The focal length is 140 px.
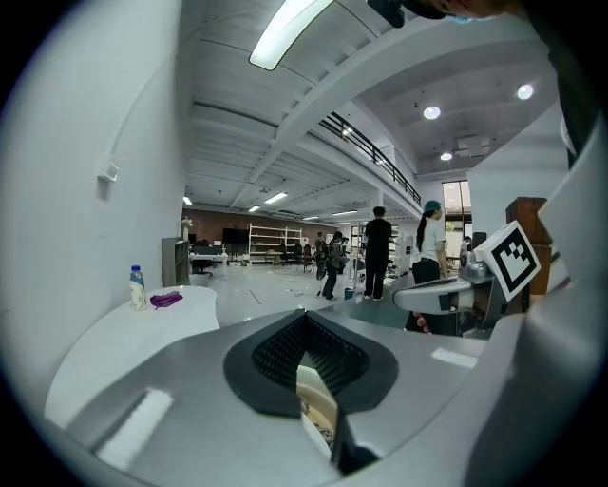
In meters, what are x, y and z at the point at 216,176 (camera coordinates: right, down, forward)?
(-2.177, -1.596, 3.143)

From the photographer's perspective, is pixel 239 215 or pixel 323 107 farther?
pixel 239 215

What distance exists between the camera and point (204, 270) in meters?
4.428

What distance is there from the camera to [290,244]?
19.430 ft

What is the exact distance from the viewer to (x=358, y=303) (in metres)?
2.542

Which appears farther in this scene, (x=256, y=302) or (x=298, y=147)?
(x=256, y=302)

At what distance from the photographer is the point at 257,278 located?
4.534 metres

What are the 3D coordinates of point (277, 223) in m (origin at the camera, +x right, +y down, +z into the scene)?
(-1.042, -0.704, 6.034)

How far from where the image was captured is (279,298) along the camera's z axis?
311.0 cm

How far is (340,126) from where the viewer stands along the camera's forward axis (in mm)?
2516

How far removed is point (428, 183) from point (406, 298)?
8432 mm

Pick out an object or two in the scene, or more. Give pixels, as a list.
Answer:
- purple cloth (166, 299)

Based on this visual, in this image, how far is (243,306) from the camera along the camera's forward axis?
254.1 centimetres

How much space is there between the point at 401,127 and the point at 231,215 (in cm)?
738.7

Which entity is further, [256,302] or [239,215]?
[239,215]

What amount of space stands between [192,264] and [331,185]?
16.192 ft

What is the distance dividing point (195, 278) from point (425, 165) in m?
9.282

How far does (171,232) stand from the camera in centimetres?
141.7
